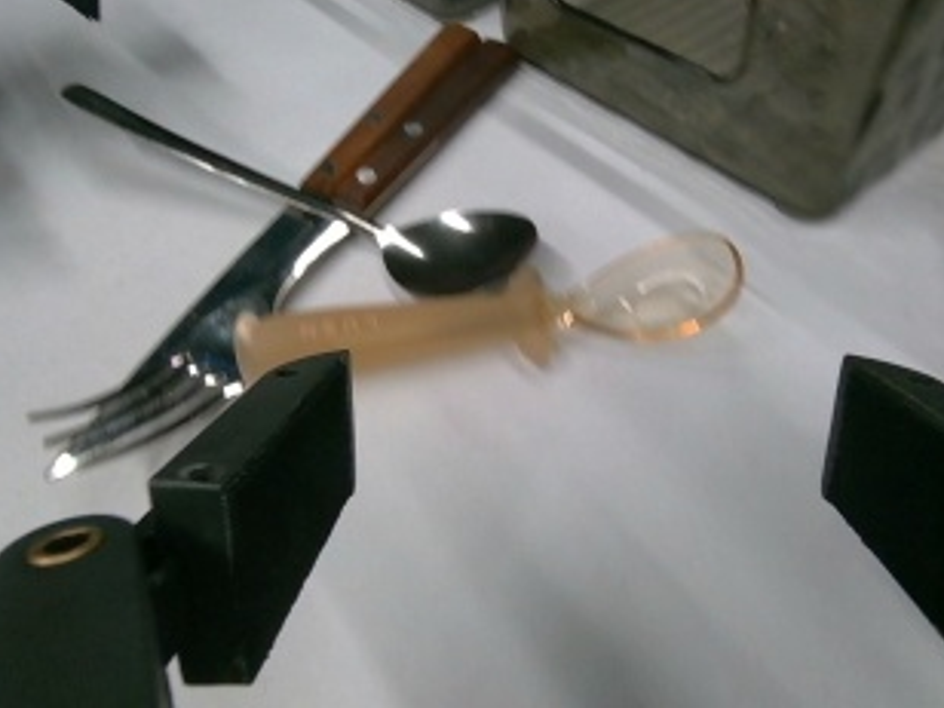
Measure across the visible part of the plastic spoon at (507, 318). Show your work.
True size: about 13.5 cm
Edge pixels: (239, 369), (742, 275)
Apparent size = sqrt((742 - 239)^2 + (369 - 275)^2) = 512 px
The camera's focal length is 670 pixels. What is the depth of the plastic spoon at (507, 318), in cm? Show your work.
Depth = focal length * true size / apparent size = 670 * 13.5 / 512 = 17.7 cm
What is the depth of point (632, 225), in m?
0.200
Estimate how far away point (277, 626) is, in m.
0.072
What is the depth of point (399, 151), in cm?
21.7
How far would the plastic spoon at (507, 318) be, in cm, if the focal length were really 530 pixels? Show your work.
Depth = focal length * true size / apparent size = 530 * 13.5 / 512 = 14.0 cm
